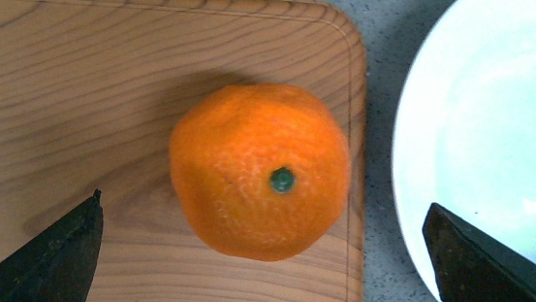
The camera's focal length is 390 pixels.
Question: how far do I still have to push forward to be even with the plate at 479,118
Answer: Around 5.2 in to go.

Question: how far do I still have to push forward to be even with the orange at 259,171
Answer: Around 1.1 in to go.

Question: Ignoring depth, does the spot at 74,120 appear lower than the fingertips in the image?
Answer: No.

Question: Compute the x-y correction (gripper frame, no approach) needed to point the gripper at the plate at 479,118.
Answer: Go 5.8 in to the right and 1.5 in down.

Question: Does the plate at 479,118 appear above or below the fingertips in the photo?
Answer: The plate at 479,118 appears above the fingertips in the photo.

